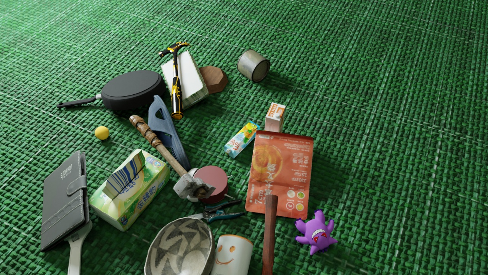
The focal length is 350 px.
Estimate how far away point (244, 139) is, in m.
1.00
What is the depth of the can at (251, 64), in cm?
118.2
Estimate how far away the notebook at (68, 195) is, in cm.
87.3
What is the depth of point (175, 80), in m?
1.09
